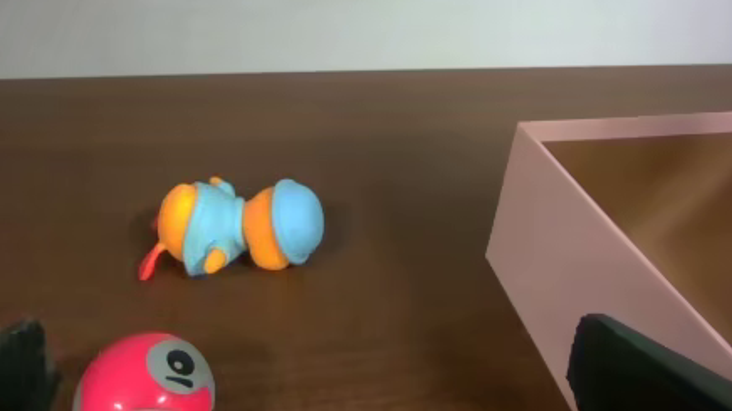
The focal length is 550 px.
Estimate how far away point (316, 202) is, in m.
0.351
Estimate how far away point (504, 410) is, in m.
0.270
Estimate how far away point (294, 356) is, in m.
0.296
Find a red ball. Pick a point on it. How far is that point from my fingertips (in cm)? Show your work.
Where the fingertips would meet: pixel (311, 346), depth ≈ 9.5 cm
Red ball: pixel (143, 391), depth ≈ 21.3 cm
Forward = object depth − fingertip depth = 21.3 − 9.5 = 11.8 cm
Right of the fingertips ≈ -6.7 cm
Down from the fingertips ≈ 6.0 cm
Total distance = √(forward² + right² + down²) = √(11.8² + (-6.7)² + 6.0²) = 14.8 cm
